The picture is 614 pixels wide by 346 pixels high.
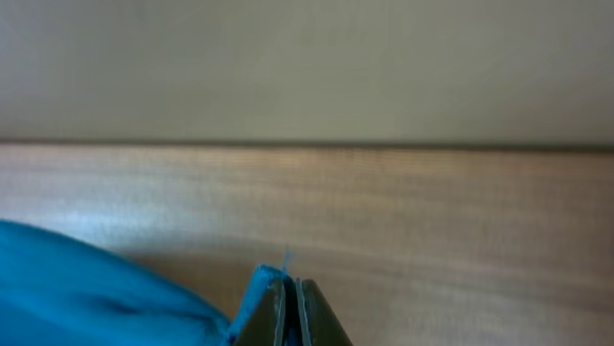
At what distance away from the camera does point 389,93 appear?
23.2cm

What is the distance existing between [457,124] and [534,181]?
10.0 cm

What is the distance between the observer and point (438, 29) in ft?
0.553

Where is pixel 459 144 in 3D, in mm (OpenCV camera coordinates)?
(138, -26, 314)

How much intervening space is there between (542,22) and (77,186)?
0.396m

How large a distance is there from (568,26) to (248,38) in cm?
15.6

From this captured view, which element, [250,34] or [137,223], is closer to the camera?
[250,34]

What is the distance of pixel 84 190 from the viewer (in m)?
0.337

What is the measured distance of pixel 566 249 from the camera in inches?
11.26

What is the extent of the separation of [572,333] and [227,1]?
1.087 feet

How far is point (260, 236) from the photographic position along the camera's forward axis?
30.8cm

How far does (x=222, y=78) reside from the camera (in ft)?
0.732

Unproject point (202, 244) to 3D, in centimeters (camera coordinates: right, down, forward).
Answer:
(-9.5, 6.5, 31.0)

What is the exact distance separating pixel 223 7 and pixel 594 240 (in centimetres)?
33.2

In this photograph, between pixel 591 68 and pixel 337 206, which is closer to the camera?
pixel 591 68

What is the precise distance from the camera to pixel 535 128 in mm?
275

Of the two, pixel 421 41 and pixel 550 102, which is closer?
pixel 421 41

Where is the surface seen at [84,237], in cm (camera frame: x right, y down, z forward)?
(-21.4, 6.2, 32.1)

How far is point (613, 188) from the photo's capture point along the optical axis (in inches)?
11.80

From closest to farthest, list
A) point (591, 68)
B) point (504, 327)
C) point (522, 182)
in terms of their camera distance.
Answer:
point (591, 68)
point (504, 327)
point (522, 182)

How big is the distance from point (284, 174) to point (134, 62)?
0.161 metres

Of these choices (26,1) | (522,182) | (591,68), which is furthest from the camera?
(522,182)

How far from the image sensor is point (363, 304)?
11.16 inches
